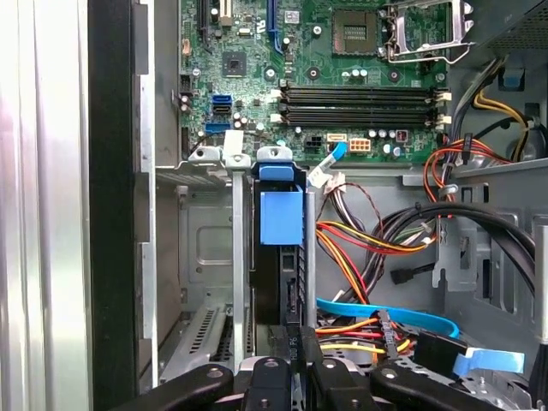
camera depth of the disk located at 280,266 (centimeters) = 17
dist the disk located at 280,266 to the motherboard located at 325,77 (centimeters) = 21
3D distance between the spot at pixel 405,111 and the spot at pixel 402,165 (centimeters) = 5
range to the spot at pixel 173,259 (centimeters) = 30
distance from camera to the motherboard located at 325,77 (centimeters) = 31
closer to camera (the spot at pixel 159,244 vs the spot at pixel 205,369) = spot at pixel 205,369
